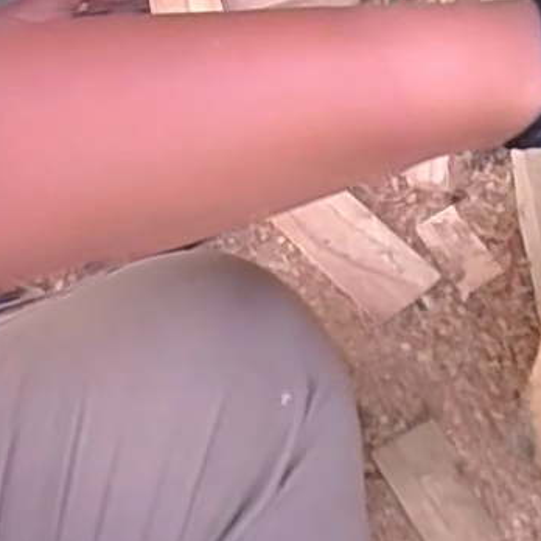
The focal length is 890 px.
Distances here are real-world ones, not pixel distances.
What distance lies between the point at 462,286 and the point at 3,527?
14.26 inches

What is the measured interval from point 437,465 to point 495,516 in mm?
50

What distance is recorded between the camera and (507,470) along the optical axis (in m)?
0.603

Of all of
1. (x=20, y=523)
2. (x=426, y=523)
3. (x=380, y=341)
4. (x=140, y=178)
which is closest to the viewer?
(x=140, y=178)

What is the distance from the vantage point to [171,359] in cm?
45.4

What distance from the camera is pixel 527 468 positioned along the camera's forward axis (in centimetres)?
60.0

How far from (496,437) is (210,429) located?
0.253 meters

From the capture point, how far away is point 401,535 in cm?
59.0

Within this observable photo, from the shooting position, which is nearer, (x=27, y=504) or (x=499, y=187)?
(x=27, y=504)

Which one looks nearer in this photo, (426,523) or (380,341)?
(426,523)

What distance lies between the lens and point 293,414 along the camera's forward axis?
1.518 feet

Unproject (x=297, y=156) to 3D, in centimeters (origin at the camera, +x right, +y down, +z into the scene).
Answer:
(0.9, -3.9, 30.1)

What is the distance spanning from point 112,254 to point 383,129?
0.110 meters

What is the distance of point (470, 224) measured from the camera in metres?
0.679

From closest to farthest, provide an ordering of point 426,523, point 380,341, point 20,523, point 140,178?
1. point 140,178
2. point 20,523
3. point 426,523
4. point 380,341

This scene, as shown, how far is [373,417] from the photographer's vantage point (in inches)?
24.63

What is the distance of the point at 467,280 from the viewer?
0.661 metres

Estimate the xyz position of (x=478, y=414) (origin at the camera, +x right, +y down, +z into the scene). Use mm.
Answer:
(147, 101, 623)

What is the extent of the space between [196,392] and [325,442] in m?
0.076

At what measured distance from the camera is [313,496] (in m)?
0.464

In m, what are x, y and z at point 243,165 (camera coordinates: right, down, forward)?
(-0.009, -0.036, 0.303)

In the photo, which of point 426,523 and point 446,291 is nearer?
point 426,523

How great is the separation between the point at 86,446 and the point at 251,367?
88 mm
